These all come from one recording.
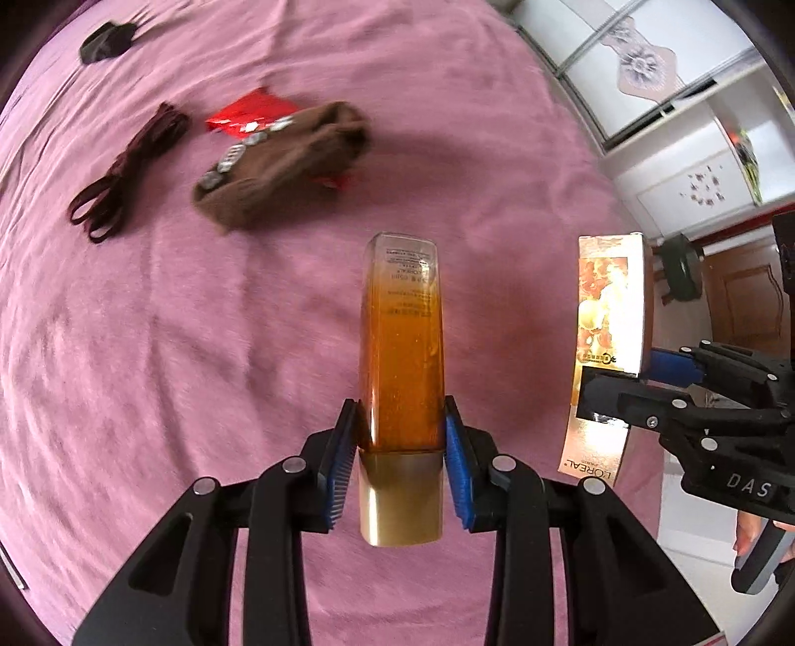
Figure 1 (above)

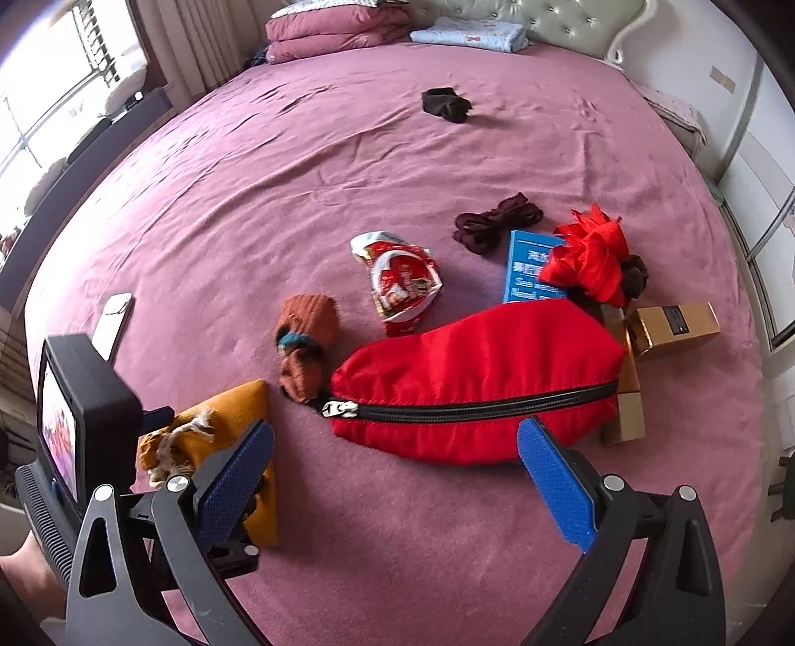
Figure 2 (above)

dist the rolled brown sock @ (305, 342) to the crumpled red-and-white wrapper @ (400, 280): 9 centimeters
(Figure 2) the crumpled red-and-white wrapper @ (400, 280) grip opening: 6 centimeters
